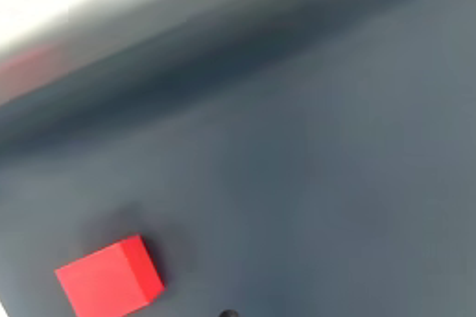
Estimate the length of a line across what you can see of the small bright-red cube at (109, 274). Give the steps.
Physical span: about 3.0 cm
Opposite edges: (98, 250), (127, 313)
Apparent span = sqrt((127 - 98)^2 + (313 - 250)^2) = 69 px
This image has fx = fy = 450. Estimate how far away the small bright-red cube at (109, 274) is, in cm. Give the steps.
Depth = focal length * physical span / apparent span = 450 * 3.0 / 69 = 19.6 cm
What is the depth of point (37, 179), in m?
0.223
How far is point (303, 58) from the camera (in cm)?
22.8
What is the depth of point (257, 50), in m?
0.226
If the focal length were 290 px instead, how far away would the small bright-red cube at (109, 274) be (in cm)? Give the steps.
Depth = focal length * physical span / apparent span = 290 * 3.0 / 69 = 12.6 cm
